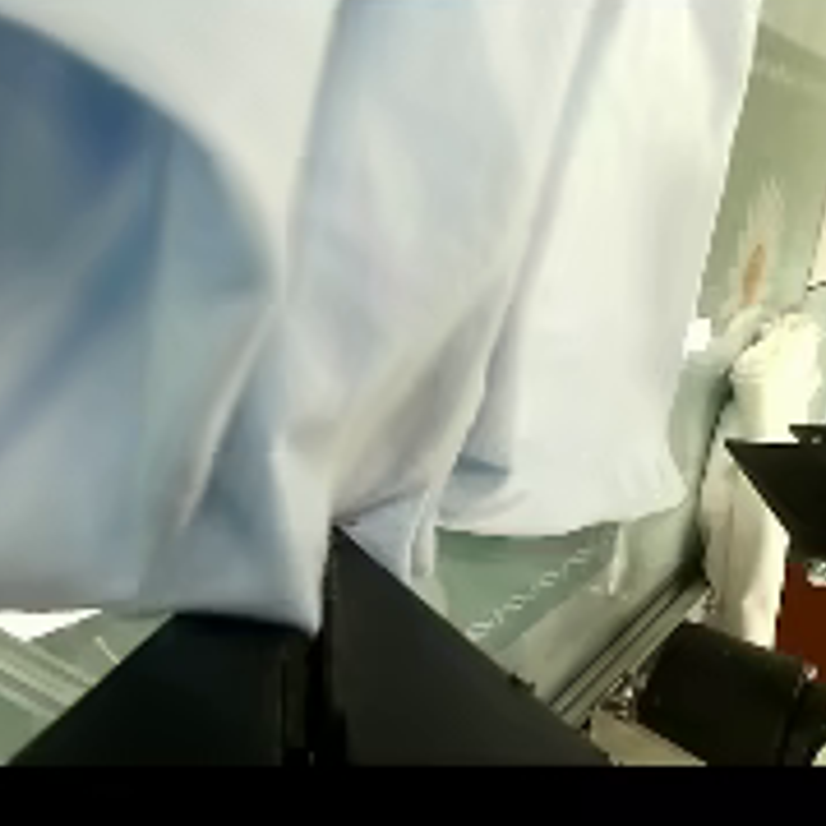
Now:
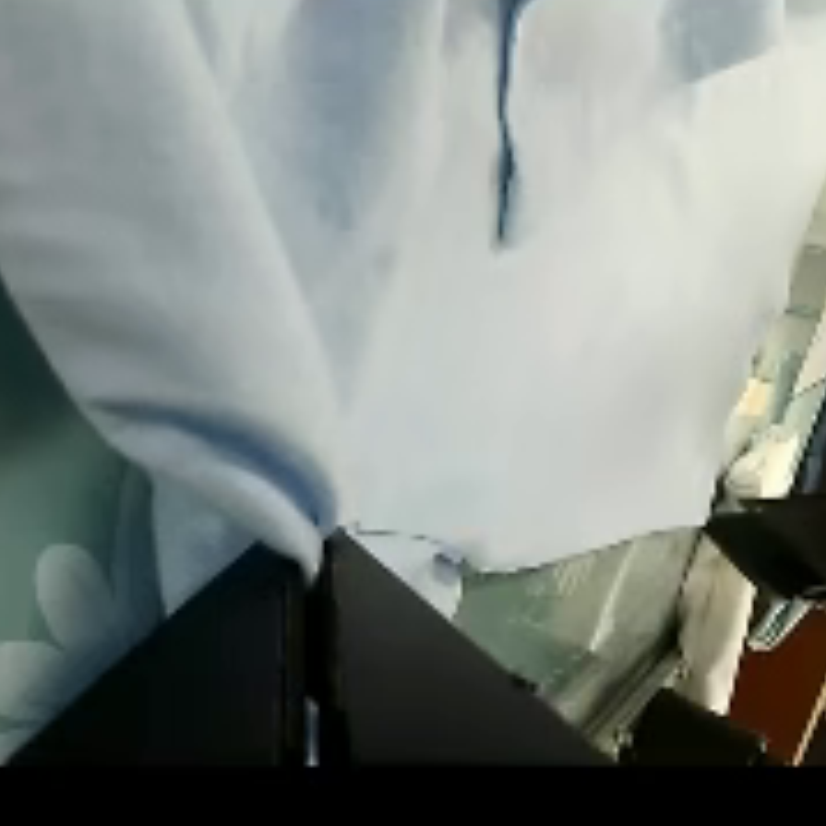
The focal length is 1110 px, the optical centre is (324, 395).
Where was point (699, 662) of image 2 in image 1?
[729, 589]
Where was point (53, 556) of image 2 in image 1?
out of view
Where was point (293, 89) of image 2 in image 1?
out of view
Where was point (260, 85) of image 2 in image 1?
out of view
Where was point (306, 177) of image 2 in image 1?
out of view
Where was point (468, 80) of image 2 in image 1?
out of view
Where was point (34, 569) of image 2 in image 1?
out of view
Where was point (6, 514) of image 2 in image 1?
out of view
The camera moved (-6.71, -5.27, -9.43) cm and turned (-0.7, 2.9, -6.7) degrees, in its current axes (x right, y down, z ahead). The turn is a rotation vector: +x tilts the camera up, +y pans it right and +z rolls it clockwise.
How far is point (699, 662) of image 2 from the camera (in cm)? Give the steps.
In image 1: (729, 589)
Lens distortion: small
Corrected for the turn = (729, 589) rotated by (0.7, -2.9, 6.7) degrees = (642, 614)
Parallax in x = 642 - 699 = -57 px
Pixels from centre = 642 - 324 = 318 px
Depth = (focal length * move right - pixels from centre * move ahead) / parallax = (1110 * (-6.71) - 318 * (-9.43)) / (-57) = (-7448.1 - (-2998.74)) / (-57) = -4449.36 / (-57) = 78.1 cm
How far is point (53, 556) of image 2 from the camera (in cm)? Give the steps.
In image 1: out of view, so can't triangulate
Estimated depth ≈ 19.0 cm
